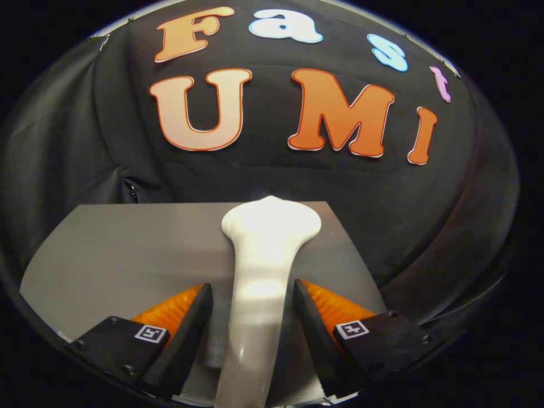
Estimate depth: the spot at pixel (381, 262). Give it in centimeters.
About 79 cm.
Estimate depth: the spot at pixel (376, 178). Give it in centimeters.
About 62 cm.
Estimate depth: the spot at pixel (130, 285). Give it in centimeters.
About 13 cm.
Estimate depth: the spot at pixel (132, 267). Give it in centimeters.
About 15 cm.
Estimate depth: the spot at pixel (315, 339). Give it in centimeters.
About 7 cm.
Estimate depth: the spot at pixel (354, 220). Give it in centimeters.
About 71 cm.
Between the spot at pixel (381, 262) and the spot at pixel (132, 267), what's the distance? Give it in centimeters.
About 100 cm.
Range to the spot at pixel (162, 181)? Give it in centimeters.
About 68 cm.
